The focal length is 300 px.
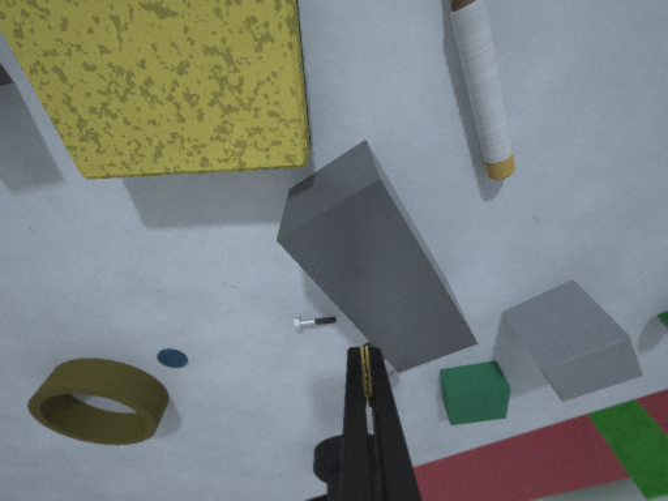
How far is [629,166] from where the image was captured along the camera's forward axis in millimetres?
150

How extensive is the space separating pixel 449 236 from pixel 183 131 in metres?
0.14

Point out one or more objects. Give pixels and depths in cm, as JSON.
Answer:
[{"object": "sponge", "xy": [166, 82], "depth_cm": 10.3}, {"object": "coin", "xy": [172, 358], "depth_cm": 23.0}, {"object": "block", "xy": [373, 260], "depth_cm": 12.2}, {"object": "bolt", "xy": [312, 321], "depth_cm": 20.4}, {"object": "marker", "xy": [483, 85], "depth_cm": 11.8}]

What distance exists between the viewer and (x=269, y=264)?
18.2cm

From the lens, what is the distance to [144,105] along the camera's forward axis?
107 millimetres

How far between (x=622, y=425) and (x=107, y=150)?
2354mm

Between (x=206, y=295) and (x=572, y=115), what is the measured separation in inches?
8.59

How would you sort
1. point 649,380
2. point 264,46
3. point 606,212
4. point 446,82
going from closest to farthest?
point 264,46, point 446,82, point 606,212, point 649,380

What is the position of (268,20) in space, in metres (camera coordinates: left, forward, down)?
(0.020, 0.094, -0.071)

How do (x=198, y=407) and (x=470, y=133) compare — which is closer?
(x=470, y=133)

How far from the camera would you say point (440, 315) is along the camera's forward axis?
14.1 centimetres

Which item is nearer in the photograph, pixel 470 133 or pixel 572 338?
pixel 470 133

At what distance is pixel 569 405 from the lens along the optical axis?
0.934 ft

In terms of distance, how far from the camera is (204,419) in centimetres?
28.9

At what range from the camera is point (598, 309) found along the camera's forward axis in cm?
17.3

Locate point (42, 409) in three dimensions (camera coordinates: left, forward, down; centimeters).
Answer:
(22.4, 23.2, 12.2)

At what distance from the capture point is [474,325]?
21.7 cm

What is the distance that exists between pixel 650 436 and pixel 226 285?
2.26 metres
